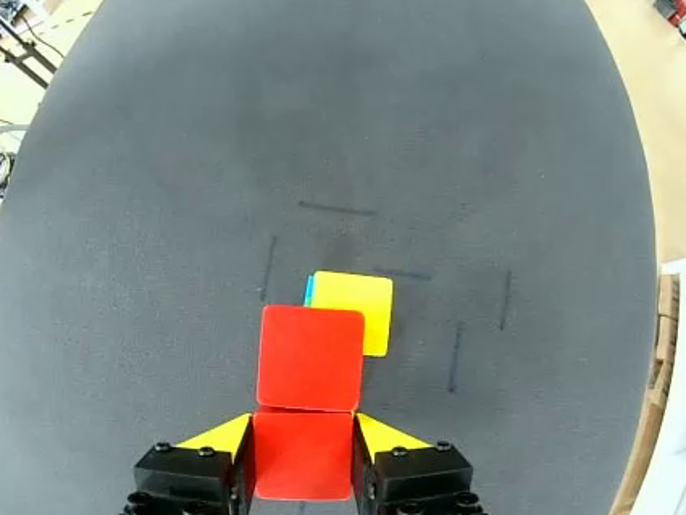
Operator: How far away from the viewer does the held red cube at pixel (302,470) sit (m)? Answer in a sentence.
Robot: The camera is 0.089 m from the held red cube at pixel (302,470).
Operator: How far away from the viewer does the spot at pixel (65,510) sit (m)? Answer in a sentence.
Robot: The camera is 0.175 m from the spot at pixel (65,510).
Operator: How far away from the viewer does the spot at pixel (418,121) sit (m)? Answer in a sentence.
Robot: The camera is 0.240 m from the spot at pixel (418,121).
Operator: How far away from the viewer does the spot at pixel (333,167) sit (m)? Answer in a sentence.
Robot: The camera is 0.233 m from the spot at pixel (333,167).
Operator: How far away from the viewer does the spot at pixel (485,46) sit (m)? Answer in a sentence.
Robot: The camera is 0.259 m from the spot at pixel (485,46).
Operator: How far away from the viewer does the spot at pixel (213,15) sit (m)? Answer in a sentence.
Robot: The camera is 0.271 m from the spot at pixel (213,15).
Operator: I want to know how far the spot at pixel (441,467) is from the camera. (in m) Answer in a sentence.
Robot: The spot at pixel (441,467) sits about 0.064 m away.
